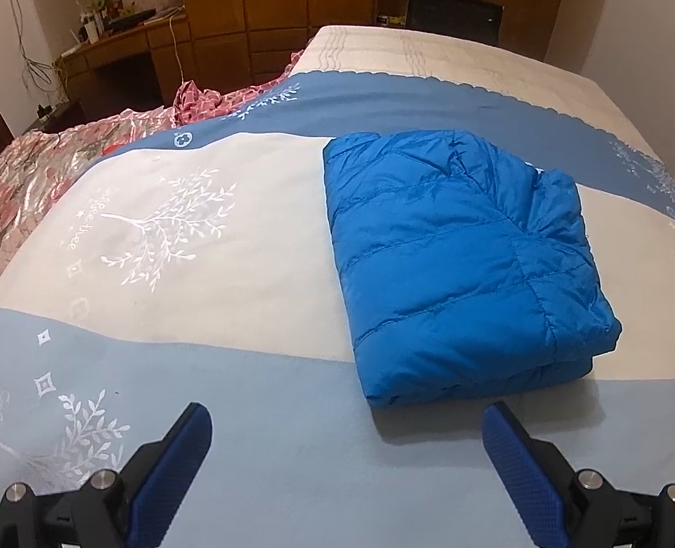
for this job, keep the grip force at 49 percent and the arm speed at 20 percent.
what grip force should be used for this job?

the grip force should be 49 percent.

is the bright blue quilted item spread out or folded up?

it's folded up into a neat bundle.

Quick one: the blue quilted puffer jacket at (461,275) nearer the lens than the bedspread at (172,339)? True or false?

true

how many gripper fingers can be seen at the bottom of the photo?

two fingers

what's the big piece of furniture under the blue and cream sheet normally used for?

sleeping on

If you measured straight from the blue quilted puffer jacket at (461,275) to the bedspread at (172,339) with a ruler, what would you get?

27.9 cm

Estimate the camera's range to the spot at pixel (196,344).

32.3 cm

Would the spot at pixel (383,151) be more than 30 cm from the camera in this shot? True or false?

true

